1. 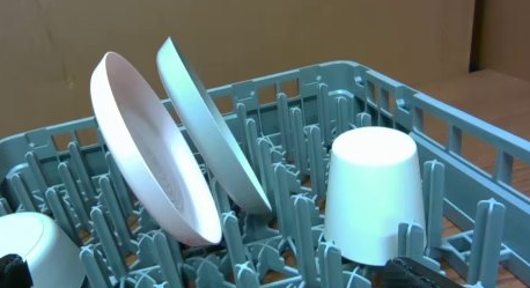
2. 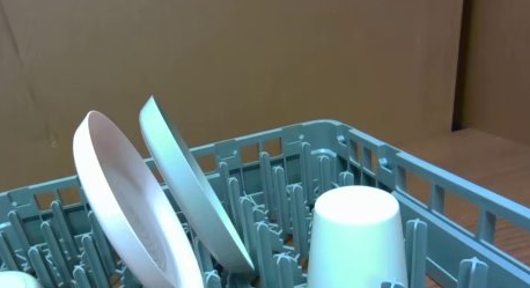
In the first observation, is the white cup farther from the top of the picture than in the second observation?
no
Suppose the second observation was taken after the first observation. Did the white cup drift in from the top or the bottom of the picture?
the top
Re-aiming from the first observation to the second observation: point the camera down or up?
up
